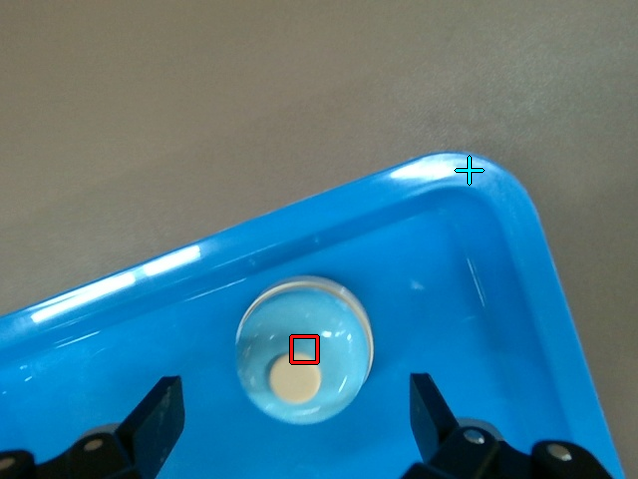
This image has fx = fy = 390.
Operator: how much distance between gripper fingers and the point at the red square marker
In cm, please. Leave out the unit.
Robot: 2.1
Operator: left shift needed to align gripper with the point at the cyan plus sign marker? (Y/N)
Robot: N
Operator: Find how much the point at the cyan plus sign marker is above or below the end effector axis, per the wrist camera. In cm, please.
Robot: up by 8.8
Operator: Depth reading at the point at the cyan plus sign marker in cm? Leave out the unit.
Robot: 14.9
